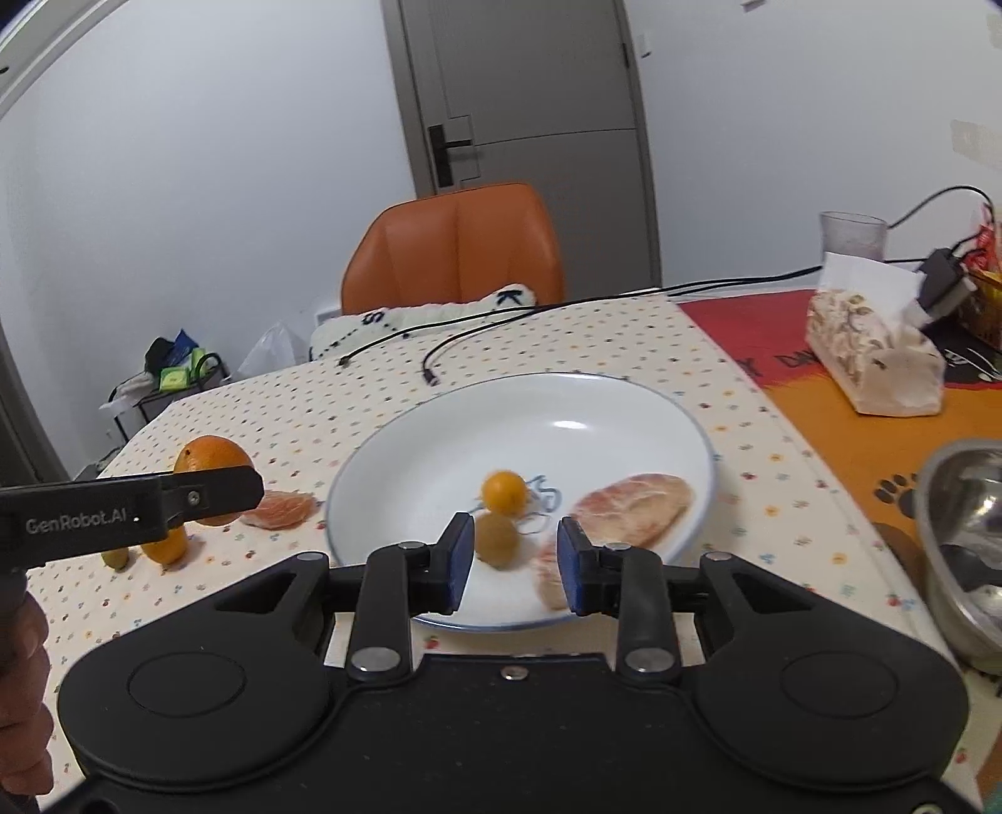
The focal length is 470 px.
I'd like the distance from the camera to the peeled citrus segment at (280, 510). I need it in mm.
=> The peeled citrus segment at (280, 510) sits about 277 mm away.
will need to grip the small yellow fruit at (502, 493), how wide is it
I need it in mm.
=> Around 26 mm, I'd say.
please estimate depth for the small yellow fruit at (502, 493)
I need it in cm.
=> Maybe 24.9 cm.
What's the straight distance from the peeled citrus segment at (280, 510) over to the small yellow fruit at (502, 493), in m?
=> About 0.153 m apart.
